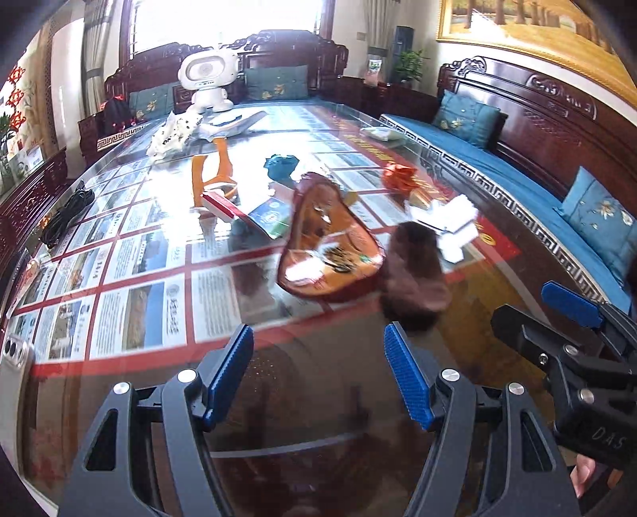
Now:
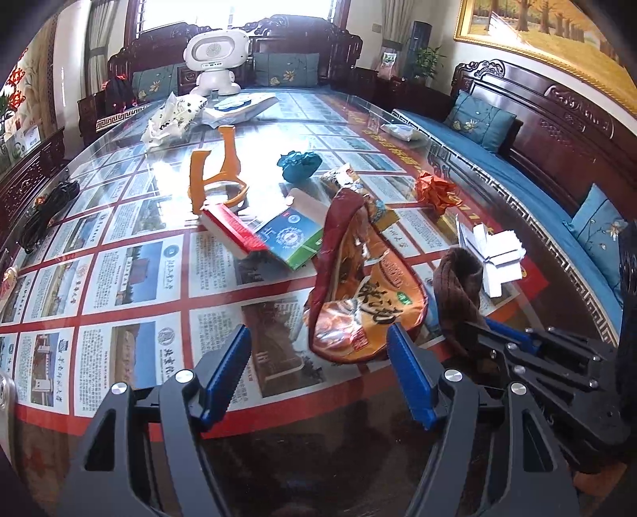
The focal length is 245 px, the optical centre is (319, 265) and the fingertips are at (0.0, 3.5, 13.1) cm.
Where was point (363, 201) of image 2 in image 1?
[328, 183]
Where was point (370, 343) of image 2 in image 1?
[330, 286]
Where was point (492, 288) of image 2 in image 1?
[450, 250]
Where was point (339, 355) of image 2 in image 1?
[302, 291]
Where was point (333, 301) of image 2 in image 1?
[296, 250]
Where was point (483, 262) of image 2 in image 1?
[439, 231]
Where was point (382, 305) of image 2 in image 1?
[344, 261]
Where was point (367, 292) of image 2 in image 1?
[332, 252]
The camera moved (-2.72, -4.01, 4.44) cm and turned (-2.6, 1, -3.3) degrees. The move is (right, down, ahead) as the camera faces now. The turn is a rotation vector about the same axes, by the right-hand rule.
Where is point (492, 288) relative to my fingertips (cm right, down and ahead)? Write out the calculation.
In image 1: (450, 250)
Lens distortion: too large to triangulate
Estimated depth: about 19.0 cm
Right of the camera: about 16.4 cm
Down from the camera: about 2.2 cm
From the fingertips = (right, down, depth) - fingertips = (16.4, 2.2, 19.0) - (0.0, 3.5, 13.1) = (16.4, -1.3, 5.9) cm
Is that point where the fingertips would close? no
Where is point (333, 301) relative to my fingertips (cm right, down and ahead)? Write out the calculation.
In image 1: (296, 250)
Lens distortion: small
With the camera's turn undone = (296, 250) rotated by (2.6, -1, 3.3) degrees = (293, 237)
Shift in y = 237 - 301 = -64 px
Pixels from centre = 237 - 265 = -28 px
Depth = (focal length * move down - pixels from centre * move ahead) / shift = (245 * (-4.01) - (-28) * 4.44) / (-64) = (-982.45 - (-124.32)) / (-64) = -858.13 / (-64) = 13.4 cm
Right of the camera = (x - centre x) * depth / focal length = (333 - 319) * 13.4 / 245 = 0.8 cm
Down from the camera = (y - centre y) * depth / focal length = (301 - 265) * 13.4 / 245 = 2.0 cm
From the fingertips = (right, down, depth) - fingertips = (0.8, 2.0, 13.4) - (0.0, 3.5, 13.1) = (0.8, -1.5, 0.3) cm
Is that point where the fingertips would close? maybe
